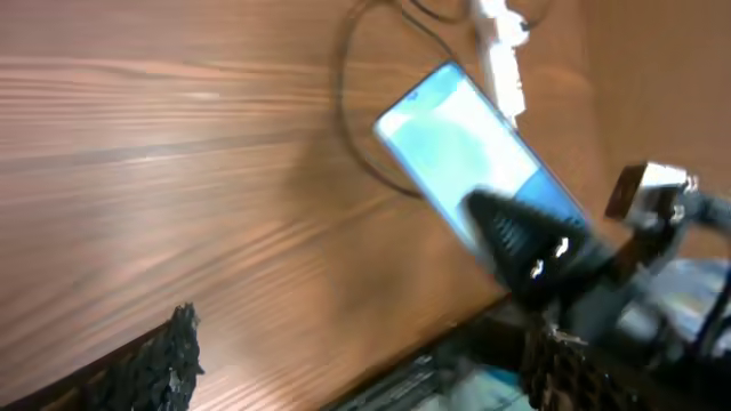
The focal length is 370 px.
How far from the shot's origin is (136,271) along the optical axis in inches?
11.86

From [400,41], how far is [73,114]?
372mm

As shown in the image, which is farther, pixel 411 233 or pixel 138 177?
pixel 411 233

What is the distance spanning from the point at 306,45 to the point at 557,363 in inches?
15.76

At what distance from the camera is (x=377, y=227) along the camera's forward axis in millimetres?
456

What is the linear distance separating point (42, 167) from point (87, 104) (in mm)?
57

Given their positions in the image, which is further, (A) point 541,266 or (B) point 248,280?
(B) point 248,280

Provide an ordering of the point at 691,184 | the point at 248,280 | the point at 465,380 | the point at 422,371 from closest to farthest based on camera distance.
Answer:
1. the point at 691,184
2. the point at 248,280
3. the point at 422,371
4. the point at 465,380

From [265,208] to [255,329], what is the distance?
0.118m

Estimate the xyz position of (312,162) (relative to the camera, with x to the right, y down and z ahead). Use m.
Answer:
(-0.059, -0.047, 0.405)

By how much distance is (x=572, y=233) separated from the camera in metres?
0.231

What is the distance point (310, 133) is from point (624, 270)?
1.007 ft

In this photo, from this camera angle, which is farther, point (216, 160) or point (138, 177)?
point (216, 160)

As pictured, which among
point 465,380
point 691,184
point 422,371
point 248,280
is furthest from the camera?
point 465,380

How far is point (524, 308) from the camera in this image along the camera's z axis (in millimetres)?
237

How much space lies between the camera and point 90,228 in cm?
28.4

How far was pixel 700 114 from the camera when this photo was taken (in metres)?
0.715

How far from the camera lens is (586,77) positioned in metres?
0.838

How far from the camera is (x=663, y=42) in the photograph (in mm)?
732

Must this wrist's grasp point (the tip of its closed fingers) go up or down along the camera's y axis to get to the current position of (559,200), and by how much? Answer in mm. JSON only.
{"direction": "up", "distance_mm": 38}

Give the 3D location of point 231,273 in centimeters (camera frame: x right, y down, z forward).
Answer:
(-12.7, 6.3, 34.7)

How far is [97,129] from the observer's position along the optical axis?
28.9 centimetres

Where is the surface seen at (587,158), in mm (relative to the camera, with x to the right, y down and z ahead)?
(495, -108, 825)

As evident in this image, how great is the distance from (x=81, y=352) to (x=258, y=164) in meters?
0.207

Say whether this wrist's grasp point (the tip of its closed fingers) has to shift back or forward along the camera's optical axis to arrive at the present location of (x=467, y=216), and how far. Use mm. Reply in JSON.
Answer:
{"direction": "forward", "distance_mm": 164}

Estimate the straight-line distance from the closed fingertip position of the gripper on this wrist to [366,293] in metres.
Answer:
0.354

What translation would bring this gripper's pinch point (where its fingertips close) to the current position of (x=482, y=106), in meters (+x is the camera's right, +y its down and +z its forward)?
(0.084, -0.105, 0.170)
